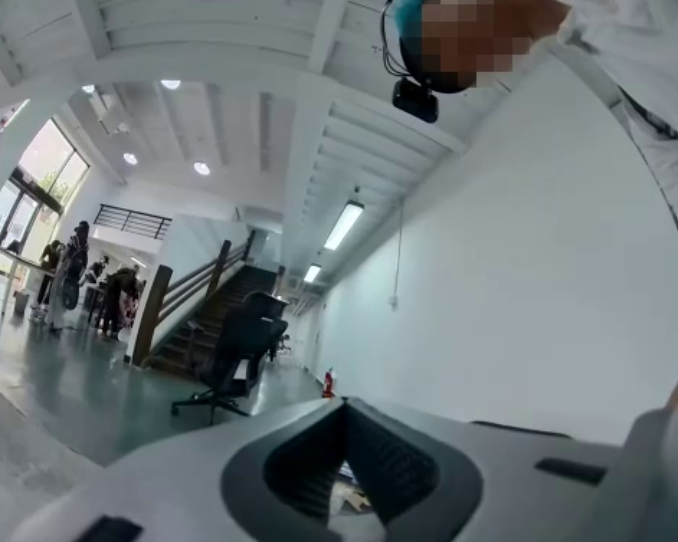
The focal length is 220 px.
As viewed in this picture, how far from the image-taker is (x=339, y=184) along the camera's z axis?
2510 millimetres

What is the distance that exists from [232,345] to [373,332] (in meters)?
1.503

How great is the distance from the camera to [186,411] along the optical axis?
4.396 feet

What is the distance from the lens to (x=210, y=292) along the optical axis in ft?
13.233

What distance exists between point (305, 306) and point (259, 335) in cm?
445.8

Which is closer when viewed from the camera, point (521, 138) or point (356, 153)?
point (521, 138)

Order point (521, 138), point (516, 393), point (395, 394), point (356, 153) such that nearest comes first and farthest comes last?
point (516, 393) → point (521, 138) → point (395, 394) → point (356, 153)

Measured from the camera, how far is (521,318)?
0.801 metres

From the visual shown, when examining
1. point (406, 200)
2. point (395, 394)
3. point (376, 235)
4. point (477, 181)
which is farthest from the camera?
point (376, 235)

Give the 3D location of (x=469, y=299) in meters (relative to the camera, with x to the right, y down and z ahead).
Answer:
(0.778, 0.161, 1.159)

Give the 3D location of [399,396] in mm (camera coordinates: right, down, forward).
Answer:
(480, 995, 1522)

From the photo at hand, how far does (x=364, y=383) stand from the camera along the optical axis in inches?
85.04

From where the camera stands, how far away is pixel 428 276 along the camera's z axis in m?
1.646

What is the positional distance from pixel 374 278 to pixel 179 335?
9.684 ft

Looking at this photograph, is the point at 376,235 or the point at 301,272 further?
the point at 301,272

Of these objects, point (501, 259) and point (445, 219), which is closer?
point (501, 259)

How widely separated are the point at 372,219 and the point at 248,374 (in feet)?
7.997

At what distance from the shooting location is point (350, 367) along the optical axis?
8.890ft

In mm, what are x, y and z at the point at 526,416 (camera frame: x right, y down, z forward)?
(785, 594, 610)

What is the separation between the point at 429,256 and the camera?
1.686m

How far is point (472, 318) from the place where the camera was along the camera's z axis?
1.094 m

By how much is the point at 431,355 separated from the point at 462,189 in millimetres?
1247

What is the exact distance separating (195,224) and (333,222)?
2.147 meters
